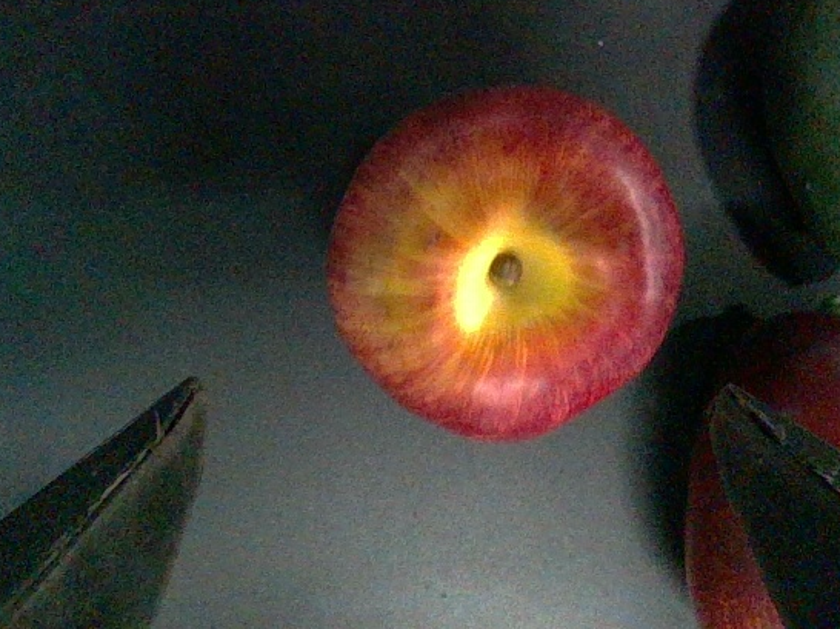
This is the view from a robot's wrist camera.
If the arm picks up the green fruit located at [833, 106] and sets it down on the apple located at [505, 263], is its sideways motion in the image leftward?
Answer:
Yes.
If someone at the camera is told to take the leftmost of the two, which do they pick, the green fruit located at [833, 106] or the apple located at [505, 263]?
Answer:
The apple.
